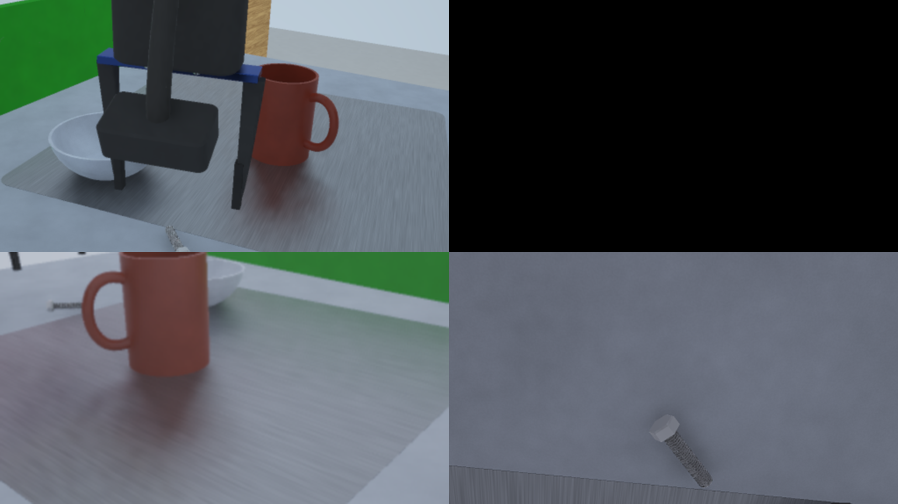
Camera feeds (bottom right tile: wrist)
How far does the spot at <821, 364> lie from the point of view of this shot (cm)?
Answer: 14.7
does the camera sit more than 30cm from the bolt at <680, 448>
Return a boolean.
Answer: false
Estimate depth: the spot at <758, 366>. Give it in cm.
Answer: 14.5
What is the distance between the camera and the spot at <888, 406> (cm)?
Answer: 15.6
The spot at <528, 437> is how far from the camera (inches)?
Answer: 5.8
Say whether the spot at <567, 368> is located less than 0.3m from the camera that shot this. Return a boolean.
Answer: true
